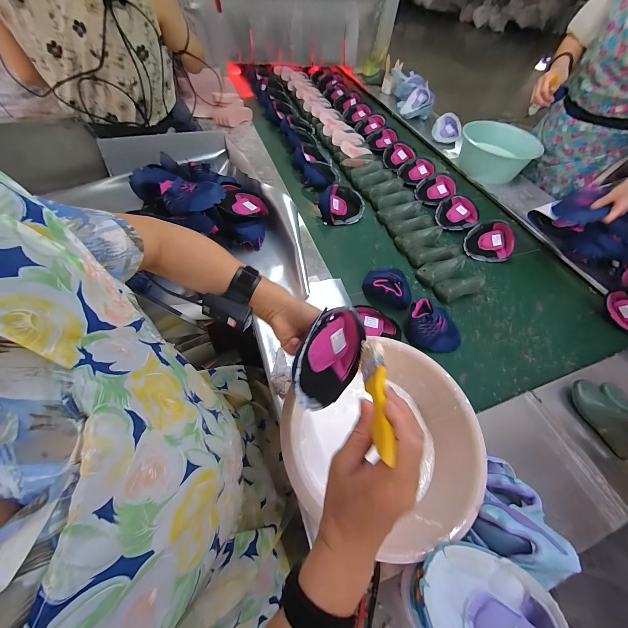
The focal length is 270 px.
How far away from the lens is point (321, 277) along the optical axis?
0.75 metres

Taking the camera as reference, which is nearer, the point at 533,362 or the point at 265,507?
the point at 265,507

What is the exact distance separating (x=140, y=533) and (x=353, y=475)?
162 mm

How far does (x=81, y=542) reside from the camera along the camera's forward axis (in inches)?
6.45

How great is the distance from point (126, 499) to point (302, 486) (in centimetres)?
22.4

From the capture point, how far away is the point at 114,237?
27.9 centimetres

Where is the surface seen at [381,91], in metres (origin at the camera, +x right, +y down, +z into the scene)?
(0.430, -1.412, 1.700)

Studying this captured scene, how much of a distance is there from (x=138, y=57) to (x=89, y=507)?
1.06 meters

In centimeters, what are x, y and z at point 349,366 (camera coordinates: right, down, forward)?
(5.5, 8.0, 41.3)

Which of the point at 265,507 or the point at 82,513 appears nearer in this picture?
the point at 82,513

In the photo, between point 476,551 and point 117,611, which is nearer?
point 117,611

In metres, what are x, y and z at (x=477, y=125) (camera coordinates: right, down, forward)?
(0.726, -0.841, 1.192)

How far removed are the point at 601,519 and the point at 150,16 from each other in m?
1.55

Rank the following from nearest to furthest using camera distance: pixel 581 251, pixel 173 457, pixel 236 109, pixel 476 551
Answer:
pixel 173 457
pixel 476 551
pixel 581 251
pixel 236 109

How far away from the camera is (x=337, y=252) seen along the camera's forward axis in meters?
0.85

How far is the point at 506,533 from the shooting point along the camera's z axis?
351mm

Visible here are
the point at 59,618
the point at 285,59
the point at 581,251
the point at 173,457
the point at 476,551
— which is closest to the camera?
the point at 59,618

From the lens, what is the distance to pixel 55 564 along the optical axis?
0.492 ft

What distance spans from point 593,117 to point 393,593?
4.862ft

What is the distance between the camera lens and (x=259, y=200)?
0.80 m

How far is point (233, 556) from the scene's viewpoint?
397 millimetres

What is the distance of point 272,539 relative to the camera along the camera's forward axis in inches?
17.85

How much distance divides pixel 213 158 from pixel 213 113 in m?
0.49
